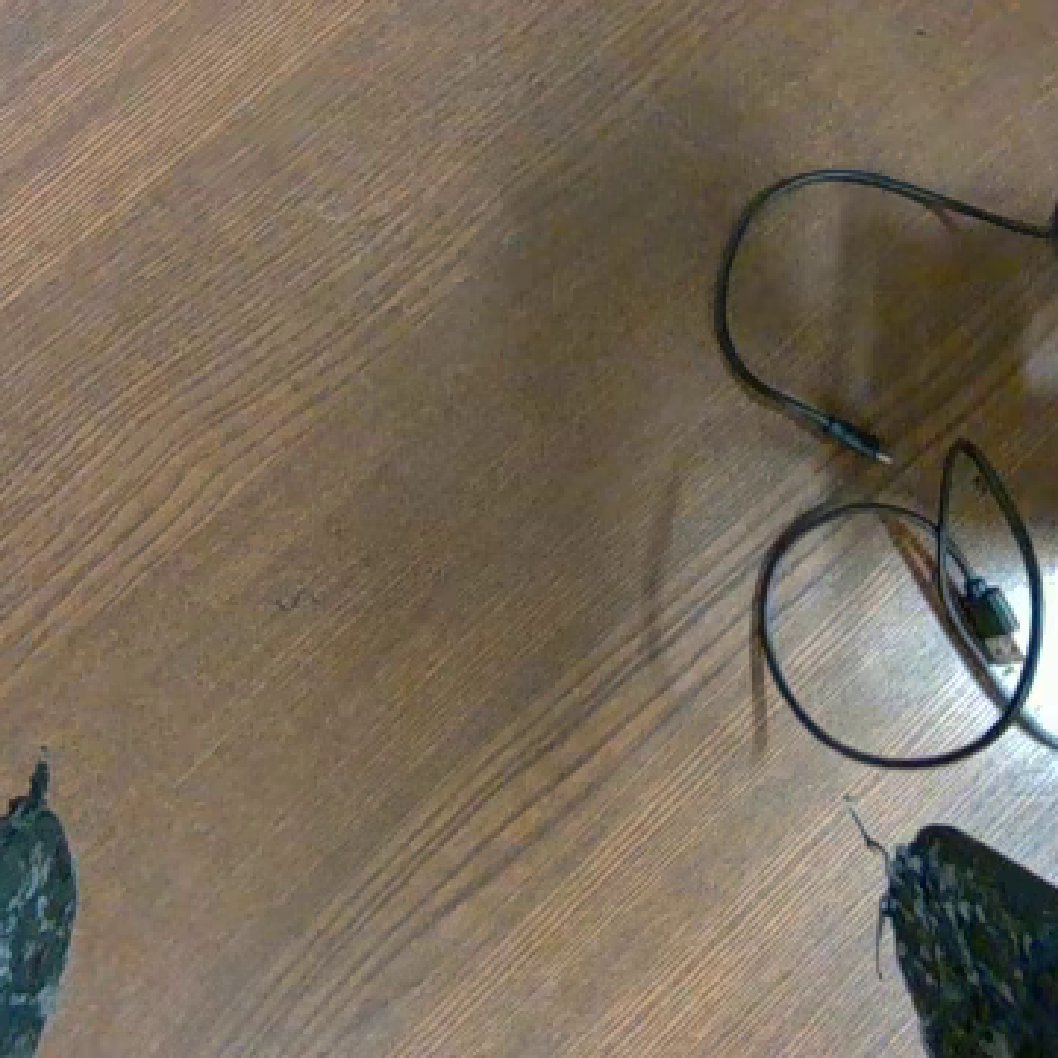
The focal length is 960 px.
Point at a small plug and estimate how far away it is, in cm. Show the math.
Pixel: (983, 601)
Opposite edges: (972, 581), (1011, 666)
Apparent size = √((1011 − 972)² + (666 − 581)²) = 94 px
True size ≈ 3.6 cm
Depth = focal length × true size ÷ apparent size = 960 × 3.6 ÷ 94 = 36.8 cm
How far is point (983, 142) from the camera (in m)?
0.379
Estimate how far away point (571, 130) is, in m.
0.367
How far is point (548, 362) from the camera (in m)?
0.356
